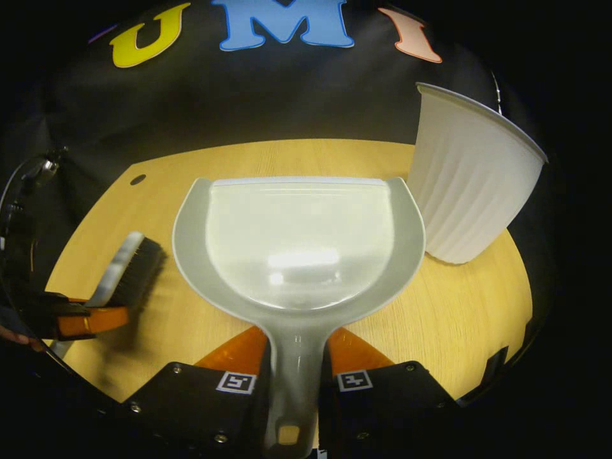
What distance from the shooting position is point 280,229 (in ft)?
0.611

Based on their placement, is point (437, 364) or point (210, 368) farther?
point (437, 364)

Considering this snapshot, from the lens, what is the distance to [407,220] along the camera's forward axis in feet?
0.556

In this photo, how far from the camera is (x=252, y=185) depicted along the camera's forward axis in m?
0.195

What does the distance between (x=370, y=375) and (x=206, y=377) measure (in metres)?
0.071

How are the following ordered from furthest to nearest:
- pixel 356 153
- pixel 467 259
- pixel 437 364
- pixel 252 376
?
pixel 356 153 → pixel 467 259 → pixel 437 364 → pixel 252 376

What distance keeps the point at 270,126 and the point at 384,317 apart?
1.553 feet

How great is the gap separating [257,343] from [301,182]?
0.162 metres

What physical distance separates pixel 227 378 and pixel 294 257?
5.05 inches

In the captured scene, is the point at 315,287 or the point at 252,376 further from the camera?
the point at 315,287

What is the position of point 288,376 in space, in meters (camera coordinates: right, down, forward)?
(-0.009, 0.089, 0.082)

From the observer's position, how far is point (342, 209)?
191mm

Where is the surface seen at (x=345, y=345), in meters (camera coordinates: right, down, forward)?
(0.023, 0.075, 0.097)

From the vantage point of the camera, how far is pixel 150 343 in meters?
0.145

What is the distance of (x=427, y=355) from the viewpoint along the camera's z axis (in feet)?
0.479

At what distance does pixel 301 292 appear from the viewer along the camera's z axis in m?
0.159

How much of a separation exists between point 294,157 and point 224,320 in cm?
35.5

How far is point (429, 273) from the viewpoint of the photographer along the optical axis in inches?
8.52

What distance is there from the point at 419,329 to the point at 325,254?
0.467 feet

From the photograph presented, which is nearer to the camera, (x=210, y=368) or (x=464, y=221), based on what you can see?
(x=210, y=368)

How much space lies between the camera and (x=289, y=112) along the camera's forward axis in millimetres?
390

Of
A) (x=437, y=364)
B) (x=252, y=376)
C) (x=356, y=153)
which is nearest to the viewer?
(x=252, y=376)

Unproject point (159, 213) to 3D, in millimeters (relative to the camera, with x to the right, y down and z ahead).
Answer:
(-249, -32, 282)
